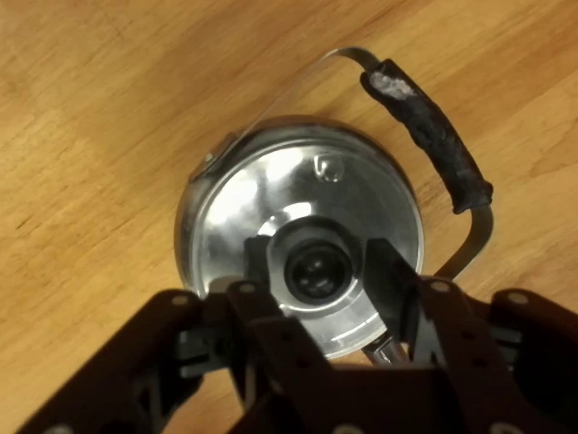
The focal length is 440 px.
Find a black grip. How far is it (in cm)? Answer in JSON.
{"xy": [389, 86], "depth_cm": 17.5}
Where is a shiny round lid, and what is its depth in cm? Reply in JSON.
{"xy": [306, 170], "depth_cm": 16.8}
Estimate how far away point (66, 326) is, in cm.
26.5
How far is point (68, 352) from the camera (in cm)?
26.9
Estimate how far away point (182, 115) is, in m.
0.238
